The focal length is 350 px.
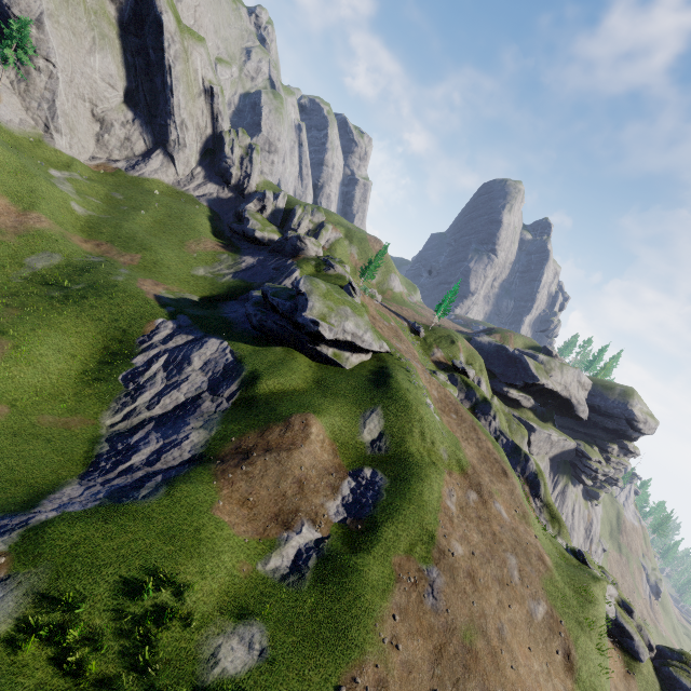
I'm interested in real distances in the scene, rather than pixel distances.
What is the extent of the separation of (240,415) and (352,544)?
12890 millimetres

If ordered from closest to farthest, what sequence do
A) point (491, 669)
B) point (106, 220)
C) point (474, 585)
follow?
1. point (491, 669)
2. point (474, 585)
3. point (106, 220)

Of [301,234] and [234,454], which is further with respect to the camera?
[301,234]

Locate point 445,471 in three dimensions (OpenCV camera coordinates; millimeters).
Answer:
(8514, 10723, 29453)

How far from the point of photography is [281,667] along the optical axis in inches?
541

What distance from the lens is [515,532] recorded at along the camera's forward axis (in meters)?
26.9

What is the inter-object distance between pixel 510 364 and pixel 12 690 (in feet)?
231

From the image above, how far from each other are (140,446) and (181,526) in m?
9.29

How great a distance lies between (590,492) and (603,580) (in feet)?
213

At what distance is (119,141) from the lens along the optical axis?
62250 mm

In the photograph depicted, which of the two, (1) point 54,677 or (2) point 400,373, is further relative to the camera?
(2) point 400,373

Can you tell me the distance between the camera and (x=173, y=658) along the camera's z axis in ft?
42.7

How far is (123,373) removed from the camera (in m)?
30.3

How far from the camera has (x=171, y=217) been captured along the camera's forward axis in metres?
56.8

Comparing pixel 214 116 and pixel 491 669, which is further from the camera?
pixel 214 116

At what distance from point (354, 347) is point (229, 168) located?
51.3 metres

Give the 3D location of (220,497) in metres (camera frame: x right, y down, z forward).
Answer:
(-7.25, 8.82, 20.08)

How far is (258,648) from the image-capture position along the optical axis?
1412 centimetres

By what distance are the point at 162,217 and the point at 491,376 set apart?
6559 cm

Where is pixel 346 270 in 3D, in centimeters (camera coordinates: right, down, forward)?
(9, -1208, 5562)

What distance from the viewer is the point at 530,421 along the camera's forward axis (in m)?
66.0

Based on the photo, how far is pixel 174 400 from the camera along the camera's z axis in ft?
95.2

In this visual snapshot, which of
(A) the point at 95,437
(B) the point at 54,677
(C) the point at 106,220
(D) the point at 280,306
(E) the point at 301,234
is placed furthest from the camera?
(E) the point at 301,234
